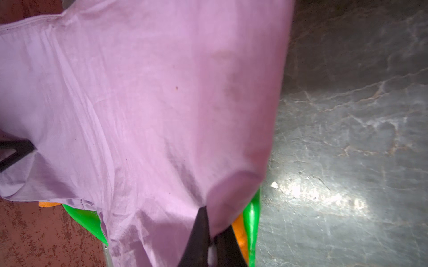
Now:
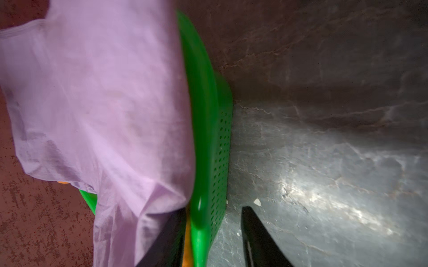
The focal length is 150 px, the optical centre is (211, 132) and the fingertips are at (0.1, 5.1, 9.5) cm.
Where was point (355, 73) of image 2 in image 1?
[353, 58]
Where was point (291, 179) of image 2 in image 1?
[306, 156]
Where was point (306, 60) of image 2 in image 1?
[311, 51]
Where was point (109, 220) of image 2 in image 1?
[130, 229]
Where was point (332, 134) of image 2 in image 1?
[339, 110]
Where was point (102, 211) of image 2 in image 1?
[120, 221]
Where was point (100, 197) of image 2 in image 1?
[116, 207]
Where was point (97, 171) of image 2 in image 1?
[103, 181]
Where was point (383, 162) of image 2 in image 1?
[381, 126]
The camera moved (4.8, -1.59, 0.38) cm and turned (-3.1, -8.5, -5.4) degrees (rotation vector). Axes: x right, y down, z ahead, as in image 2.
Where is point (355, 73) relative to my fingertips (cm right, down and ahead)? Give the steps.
In image 1: (353, 58)
Lens distortion: small
Corrected for the turn = (353, 58) rotated by (3.1, 8.5, 5.4) degrees = (417, 51)
Parallax in x = 417 - 355 = 62 px
Pixels from centre = 417 - 211 = 206 px
Depth = (focal length * move right - pixels from centre * move ahead) / parallax = (150 * 4.8 - 206 * 0.38) / 62 = (720 - 78.28) / 62 = 641.72 / 62 = 10.4 cm
Right of the camera ~ 10.0 cm
Down from the camera ~ -3.8 cm
Offset = (right, down, depth) - fingertips = (10.0, -3.8, 10.4) - (0.1, 5.1, 9.5) = (9.9, -8.9, 0.9) cm
If I closed now, would that point be between the fingertips? no
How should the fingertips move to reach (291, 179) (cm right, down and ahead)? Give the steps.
In image 1: (306, 156)
Lens distortion: small
Corrected for the turn = (306, 156) rotated by (3.1, 8.5, 5.4) degrees = (337, 161)
Parallax in x = 337 - 291 = 46 px
Pixels from centre = 337 - 211 = 126 px
Depth = (focal length * move right - pixels from centre * move ahead) / parallax = (150 * 4.8 - 126 * 0.38) / 46 = (720 - 47.88) / 46 = 672.12 / 46 = 14.6 cm
Right of the camera ~ 7.8 cm
Down from the camera ~ 4.3 cm
Offset = (right, down, depth) - fingertips = (7.8, 4.3, 14.6) - (0.1, 5.1, 9.5) = (7.7, -0.8, 5.1) cm
If I closed now, would that point be between the fingertips? no
